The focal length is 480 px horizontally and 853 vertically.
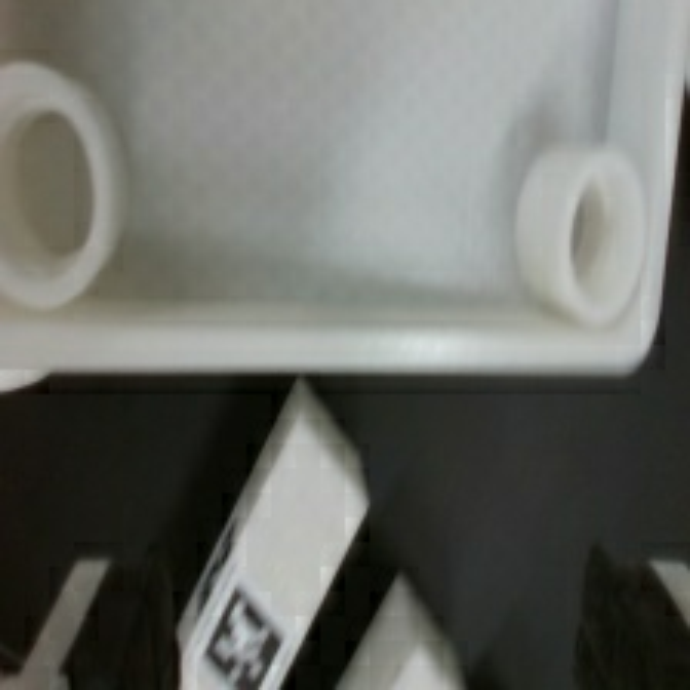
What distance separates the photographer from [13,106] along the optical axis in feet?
0.381

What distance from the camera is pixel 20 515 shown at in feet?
0.595

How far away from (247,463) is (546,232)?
11.8 cm

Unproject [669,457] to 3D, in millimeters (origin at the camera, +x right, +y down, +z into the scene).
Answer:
(136, 28, 208)

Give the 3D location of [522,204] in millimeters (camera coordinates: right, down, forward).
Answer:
(61, -27, 173)

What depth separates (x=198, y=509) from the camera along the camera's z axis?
189 millimetres

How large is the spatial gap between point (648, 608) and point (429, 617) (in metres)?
0.140

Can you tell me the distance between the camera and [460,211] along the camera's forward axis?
17.2 centimetres

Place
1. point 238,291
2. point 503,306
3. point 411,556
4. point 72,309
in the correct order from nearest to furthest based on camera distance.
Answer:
point 72,309 < point 238,291 < point 503,306 < point 411,556

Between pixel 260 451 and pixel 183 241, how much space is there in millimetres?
59

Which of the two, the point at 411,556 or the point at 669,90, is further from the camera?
the point at 411,556

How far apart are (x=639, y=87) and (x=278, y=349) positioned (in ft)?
0.440

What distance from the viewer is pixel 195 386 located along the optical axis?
0.599ft

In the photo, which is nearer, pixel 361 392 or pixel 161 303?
pixel 161 303

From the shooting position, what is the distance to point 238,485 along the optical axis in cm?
18.9

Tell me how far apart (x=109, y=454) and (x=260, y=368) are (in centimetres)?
8.3

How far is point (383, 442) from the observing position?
0.193 meters

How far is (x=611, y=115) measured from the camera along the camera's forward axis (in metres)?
0.180

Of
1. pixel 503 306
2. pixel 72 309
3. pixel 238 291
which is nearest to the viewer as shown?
pixel 72 309

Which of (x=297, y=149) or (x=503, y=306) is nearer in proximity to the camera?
(x=297, y=149)

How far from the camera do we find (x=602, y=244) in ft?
0.561

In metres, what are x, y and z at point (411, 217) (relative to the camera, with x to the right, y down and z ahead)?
(0.021, -0.024, 0.168)

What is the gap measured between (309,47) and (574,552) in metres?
0.159
